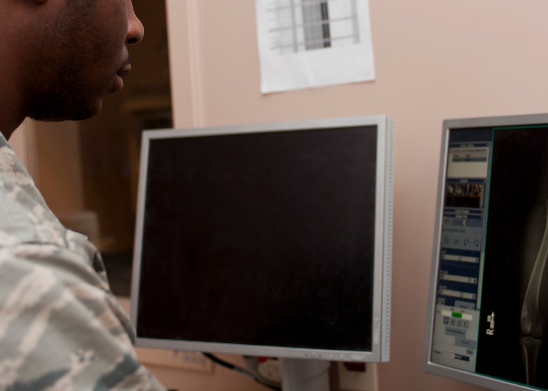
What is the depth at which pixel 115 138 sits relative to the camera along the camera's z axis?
2.33 metres

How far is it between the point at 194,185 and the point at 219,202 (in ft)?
0.20

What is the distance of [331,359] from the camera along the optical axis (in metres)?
1.05

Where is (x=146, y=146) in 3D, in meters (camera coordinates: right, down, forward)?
(-0.22, -0.09, 1.25)

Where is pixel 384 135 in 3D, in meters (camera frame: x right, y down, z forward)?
(0.16, -0.09, 1.05)

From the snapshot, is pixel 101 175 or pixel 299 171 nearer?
pixel 299 171

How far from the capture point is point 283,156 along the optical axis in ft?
3.70

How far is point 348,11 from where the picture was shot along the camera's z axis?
1255 mm

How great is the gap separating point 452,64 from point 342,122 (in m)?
0.23

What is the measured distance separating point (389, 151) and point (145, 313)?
492mm

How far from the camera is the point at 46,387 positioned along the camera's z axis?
1.47 feet

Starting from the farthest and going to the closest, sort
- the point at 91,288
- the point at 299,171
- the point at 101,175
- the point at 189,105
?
the point at 101,175
the point at 189,105
the point at 299,171
the point at 91,288

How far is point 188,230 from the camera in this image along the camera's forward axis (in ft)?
3.91

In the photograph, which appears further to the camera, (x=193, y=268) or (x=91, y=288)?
(x=193, y=268)

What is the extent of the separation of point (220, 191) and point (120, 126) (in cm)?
125

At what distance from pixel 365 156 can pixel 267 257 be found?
0.22 metres

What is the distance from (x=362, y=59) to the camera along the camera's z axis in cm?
125

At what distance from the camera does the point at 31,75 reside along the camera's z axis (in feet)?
2.29

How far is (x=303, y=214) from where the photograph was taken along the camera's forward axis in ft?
3.62

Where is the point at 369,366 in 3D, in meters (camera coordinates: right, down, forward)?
(0.17, 0.30, 1.27)

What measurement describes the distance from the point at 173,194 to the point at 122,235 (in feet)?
3.52

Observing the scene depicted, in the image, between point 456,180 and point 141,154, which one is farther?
point 141,154

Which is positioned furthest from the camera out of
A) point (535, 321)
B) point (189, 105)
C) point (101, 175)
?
point (101, 175)
